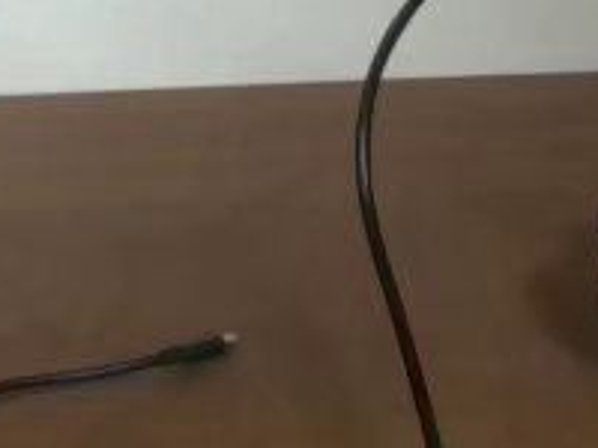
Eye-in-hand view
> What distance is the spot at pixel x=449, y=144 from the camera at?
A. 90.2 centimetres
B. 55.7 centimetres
B. 55.7 centimetres
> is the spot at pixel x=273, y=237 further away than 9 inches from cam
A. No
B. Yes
B. Yes
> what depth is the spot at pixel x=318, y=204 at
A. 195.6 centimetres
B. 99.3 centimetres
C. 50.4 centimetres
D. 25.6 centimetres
C. 50.4 centimetres
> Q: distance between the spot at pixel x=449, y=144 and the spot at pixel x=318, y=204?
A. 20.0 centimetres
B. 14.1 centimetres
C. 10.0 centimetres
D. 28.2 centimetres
C. 10.0 centimetres
